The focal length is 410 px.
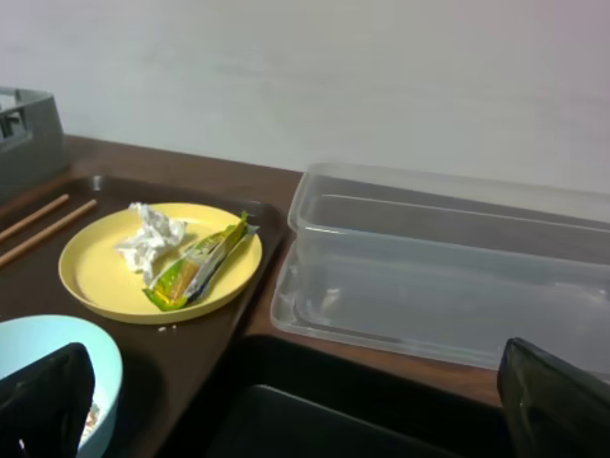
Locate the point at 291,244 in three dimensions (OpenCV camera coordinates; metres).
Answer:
(-0.015, 0.017, 0.447)

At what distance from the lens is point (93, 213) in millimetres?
471

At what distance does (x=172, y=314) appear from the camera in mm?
321

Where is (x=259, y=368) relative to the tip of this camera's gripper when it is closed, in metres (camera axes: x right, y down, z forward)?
(-0.028, 0.063, 0.193)

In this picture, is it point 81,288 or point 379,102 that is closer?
point 81,288

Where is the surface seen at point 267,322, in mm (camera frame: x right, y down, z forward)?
(-32, 78, 344)

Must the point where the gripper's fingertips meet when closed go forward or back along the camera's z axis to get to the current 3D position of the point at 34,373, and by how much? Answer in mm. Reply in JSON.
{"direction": "back", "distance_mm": 18}

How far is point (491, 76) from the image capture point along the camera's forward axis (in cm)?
51.2

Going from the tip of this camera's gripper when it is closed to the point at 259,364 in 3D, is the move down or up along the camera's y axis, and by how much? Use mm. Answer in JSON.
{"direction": "down", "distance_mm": 60}

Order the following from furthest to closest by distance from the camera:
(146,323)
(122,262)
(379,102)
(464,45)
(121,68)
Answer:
(121,68)
(379,102)
(464,45)
(122,262)
(146,323)

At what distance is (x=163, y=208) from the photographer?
465 mm

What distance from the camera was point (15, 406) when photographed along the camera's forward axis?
0.071m

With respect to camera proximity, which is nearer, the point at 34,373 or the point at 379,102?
the point at 34,373

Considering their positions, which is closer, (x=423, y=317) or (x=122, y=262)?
(x=423, y=317)

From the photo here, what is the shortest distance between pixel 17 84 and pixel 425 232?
2.363 ft

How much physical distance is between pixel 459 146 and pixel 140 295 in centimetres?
43.9

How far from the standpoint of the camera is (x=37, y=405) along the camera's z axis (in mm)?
76

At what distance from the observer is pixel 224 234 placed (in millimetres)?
413

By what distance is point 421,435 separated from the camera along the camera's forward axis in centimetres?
26.4

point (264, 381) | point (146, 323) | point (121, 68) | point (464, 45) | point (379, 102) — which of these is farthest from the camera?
point (121, 68)

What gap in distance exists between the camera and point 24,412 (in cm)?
7.3

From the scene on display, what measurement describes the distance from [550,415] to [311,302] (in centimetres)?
27.7

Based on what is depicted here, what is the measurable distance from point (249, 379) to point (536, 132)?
0.469m

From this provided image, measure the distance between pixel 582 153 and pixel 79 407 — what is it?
1.996 feet

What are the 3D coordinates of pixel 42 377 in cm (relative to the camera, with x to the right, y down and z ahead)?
(-5.1, 2.9, 7.8)

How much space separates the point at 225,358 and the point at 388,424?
11.4 centimetres

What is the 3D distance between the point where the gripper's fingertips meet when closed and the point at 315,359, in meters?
0.189
